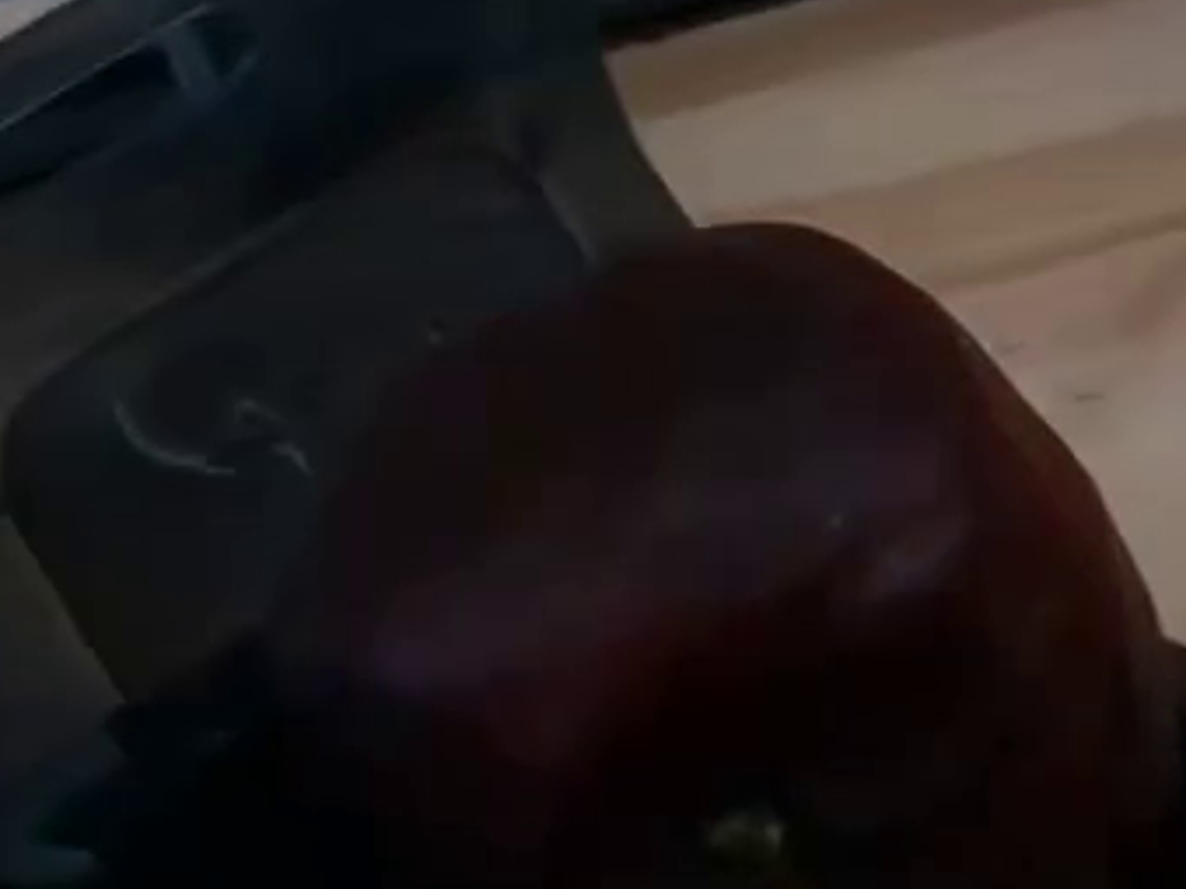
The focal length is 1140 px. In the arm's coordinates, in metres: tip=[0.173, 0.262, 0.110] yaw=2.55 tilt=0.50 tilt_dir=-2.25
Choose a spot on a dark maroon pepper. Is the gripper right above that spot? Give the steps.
Dark maroon pepper: at (739, 631)
Spot straight below the gripper: (711, 647)
Gap right in the picture ≈ -0.005 m, after correcting for the viewing angle (in raw pixels, the point is right of the landing spot)
Gap up in the picture ≈ 0.002 m
Picture right, in the arm's axes = (cos(yaw), sin(yaw)) = (cos(2.55), sin(2.55)) = (-0.830, 0.558)
Picture up, in the arm's axes = (-sin(yaw), cos(yaw)) = (-0.558, -0.830)
Move = gap right × picture right + gap up × picture up = -0.005 × (-0.830, 0.558) + 0.002 × (-0.558, -0.830) = (0.003, -0.004) m
New position = tip + move = (0.173, 0.262) + (0.003, -0.004) = (0.176, 0.258) m
Distance to move = √(0.003² + (-0.004)²) = 0.005 m
Lined up (within 0.02 m)? 0.005 < 0.02, so yes
